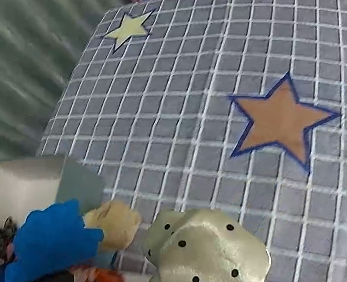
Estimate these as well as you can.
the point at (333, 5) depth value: 0.43 metres
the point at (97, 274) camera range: 0.31 metres
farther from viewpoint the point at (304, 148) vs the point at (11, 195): The point at (11, 195)
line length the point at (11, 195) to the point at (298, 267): 0.49 metres
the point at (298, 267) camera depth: 0.28 metres
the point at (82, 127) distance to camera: 0.51 metres
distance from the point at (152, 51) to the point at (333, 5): 0.34 metres
